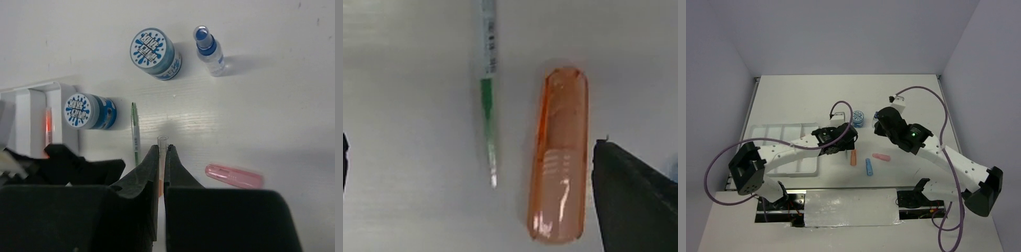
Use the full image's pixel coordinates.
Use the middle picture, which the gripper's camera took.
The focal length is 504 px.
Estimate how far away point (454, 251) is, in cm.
24.9
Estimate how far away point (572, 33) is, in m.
0.233
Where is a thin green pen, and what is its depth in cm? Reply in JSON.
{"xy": [484, 25], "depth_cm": 22.6}
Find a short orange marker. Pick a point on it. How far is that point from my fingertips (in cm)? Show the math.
Where the fingertips would meet: at (465, 149), depth ≈ 14.9 cm
Short orange marker: at (560, 151), depth ≈ 23.2 cm
Ahead = object depth - fingertip depth = 23.2 - 14.9 = 8.3 cm
Right of the fingertips ≈ 4.0 cm
Down from the fingertips ≈ 1.1 cm
Total distance = √(ahead² + right² + down²) = √(8.3² + 4.0² + 1.1²) = 9.3 cm
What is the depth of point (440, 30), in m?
0.226
